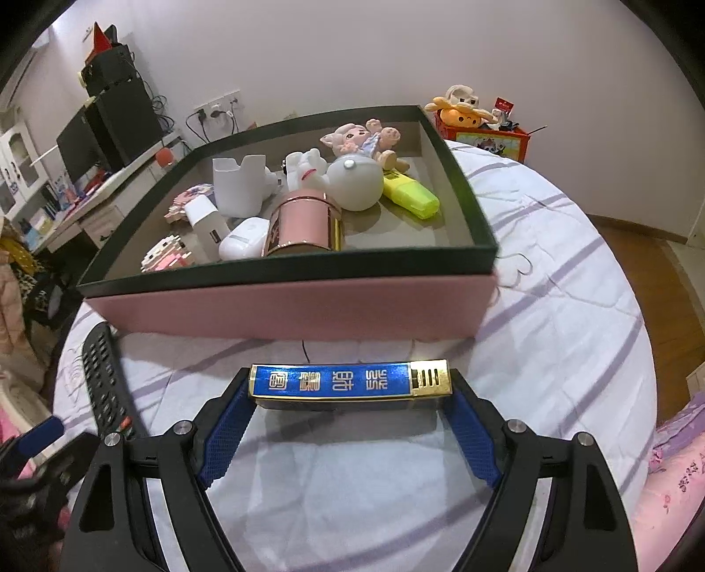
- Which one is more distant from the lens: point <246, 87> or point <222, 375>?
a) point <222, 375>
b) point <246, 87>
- b)
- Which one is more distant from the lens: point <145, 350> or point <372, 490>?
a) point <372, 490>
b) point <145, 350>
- b)
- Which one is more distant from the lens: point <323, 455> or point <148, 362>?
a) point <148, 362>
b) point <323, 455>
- a)
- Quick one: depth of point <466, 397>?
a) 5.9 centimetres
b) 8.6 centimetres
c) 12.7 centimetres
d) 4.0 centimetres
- b)
